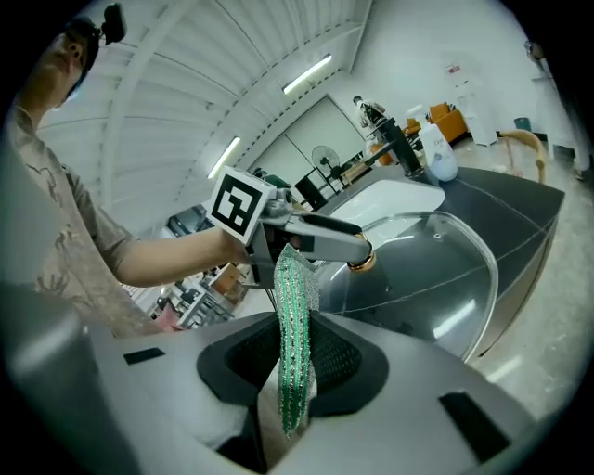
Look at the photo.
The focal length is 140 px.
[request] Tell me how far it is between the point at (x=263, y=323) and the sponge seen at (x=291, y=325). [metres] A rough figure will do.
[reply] roughly 0.02 metres
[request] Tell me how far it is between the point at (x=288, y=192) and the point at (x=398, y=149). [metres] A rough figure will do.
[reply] roughly 0.39 metres
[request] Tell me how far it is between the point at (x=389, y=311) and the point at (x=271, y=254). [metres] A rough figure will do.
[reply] roughly 0.16 metres
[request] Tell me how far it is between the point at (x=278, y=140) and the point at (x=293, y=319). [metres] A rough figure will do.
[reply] roughly 4.68 metres
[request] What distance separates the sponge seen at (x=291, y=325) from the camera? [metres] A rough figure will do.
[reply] roughly 0.09 metres
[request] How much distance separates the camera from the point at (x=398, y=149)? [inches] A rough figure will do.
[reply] roughly 13 inches
